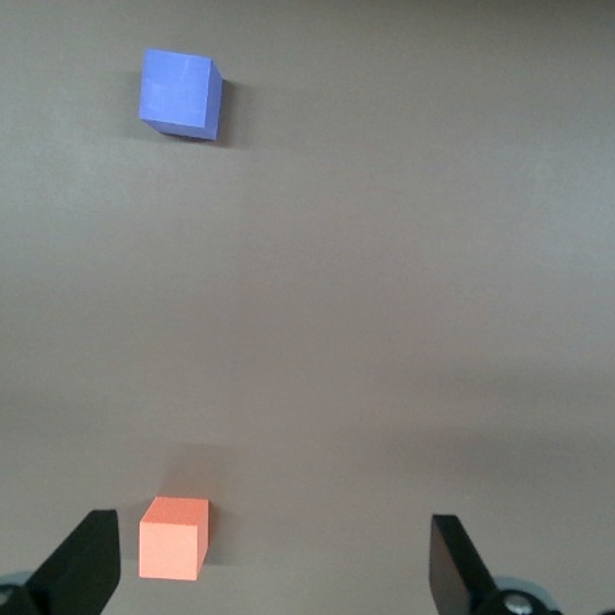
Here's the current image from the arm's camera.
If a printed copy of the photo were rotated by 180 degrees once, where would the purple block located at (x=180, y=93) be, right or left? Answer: right
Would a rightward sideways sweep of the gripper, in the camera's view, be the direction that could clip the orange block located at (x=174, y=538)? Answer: no
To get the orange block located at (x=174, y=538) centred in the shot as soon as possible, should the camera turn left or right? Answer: left
